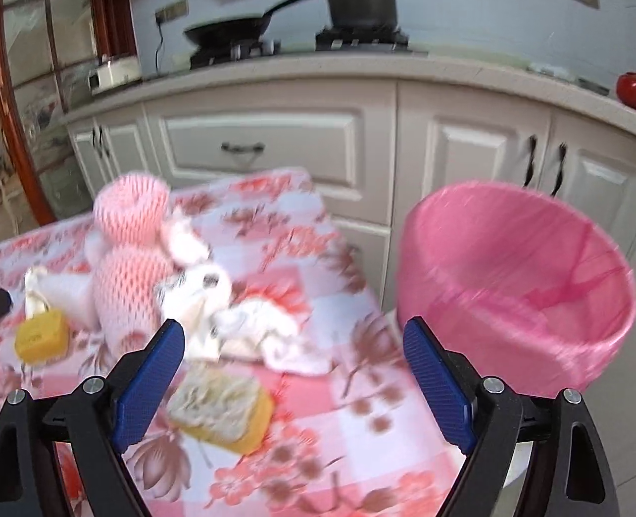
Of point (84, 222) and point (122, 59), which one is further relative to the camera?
point (122, 59)

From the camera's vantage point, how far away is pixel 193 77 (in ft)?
1.94

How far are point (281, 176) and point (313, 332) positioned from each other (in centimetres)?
32.9

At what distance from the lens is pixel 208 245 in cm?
36.2

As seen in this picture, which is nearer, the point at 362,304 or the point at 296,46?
the point at 362,304

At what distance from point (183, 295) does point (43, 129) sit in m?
1.71

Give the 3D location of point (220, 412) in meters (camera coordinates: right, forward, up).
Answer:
(-0.060, 0.170, -0.099)

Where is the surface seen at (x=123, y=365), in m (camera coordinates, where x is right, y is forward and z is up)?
(-0.058, 0.075, -0.034)

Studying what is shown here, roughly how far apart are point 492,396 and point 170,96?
2.927 ft

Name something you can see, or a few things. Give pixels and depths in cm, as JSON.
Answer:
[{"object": "pink-lined trash bin", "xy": [514, 287], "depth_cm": 35.2}, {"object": "yellow sponge", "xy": [221, 408], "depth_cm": 17.3}]

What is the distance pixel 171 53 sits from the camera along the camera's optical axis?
46.37 inches

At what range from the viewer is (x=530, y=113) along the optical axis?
1.272 feet

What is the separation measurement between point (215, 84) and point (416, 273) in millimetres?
644

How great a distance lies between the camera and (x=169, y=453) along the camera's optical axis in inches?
6.58

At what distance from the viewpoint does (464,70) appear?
14.90 inches

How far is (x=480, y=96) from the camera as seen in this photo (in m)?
0.41

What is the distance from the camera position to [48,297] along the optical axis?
0.24 m

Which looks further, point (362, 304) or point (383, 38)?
point (383, 38)
